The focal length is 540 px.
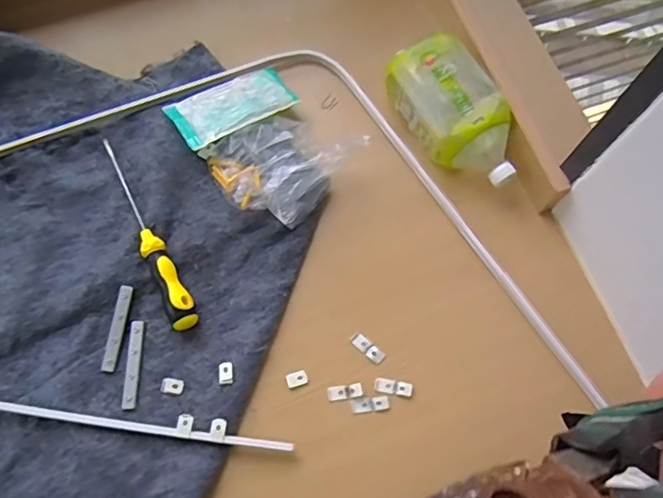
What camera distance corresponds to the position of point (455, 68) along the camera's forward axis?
62.6 centimetres

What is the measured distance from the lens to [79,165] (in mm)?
637

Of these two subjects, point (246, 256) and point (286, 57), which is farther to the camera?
point (286, 57)

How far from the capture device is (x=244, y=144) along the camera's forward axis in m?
0.624

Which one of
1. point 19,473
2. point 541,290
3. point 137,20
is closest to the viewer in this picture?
point 19,473

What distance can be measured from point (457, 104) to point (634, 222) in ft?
0.728

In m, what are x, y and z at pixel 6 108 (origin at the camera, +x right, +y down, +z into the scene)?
(-0.391, -0.169, 0.651)

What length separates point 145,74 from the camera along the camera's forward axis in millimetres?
699

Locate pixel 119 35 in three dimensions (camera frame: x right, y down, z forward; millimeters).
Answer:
(-342, -344, 871)

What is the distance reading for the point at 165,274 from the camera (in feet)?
1.933

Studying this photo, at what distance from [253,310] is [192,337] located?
0.073 m

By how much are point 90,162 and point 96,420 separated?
295 mm

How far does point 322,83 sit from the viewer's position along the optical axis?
0.700 m

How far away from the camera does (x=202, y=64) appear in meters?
0.683

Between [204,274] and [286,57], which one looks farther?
[286,57]

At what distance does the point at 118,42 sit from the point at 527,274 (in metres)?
0.720

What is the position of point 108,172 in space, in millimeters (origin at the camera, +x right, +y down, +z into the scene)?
(-264, -91, 641)

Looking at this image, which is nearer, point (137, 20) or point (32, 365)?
point (32, 365)

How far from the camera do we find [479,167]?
63.6 centimetres

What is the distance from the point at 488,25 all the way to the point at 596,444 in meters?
0.571

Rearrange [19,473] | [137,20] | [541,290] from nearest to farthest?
[19,473] → [541,290] → [137,20]

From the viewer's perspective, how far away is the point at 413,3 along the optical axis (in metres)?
0.702

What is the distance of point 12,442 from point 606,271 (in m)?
0.655
